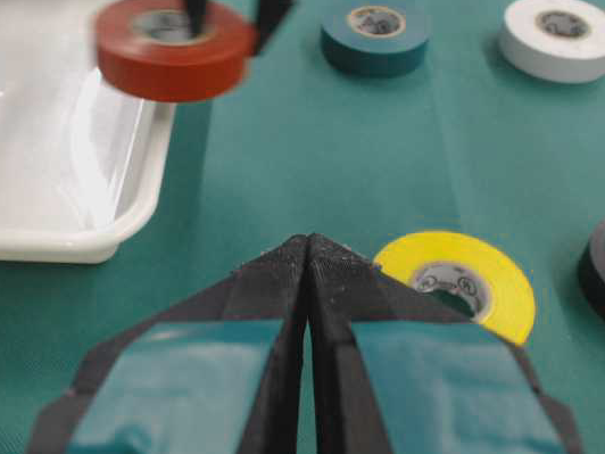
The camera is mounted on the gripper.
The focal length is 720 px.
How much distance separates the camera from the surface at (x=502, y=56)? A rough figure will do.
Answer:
0.49 metres
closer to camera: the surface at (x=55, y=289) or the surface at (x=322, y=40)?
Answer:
the surface at (x=55, y=289)
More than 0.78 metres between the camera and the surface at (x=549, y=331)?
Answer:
no
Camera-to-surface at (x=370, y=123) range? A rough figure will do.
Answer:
0.43 metres
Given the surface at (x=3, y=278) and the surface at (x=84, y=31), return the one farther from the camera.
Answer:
the surface at (x=84, y=31)
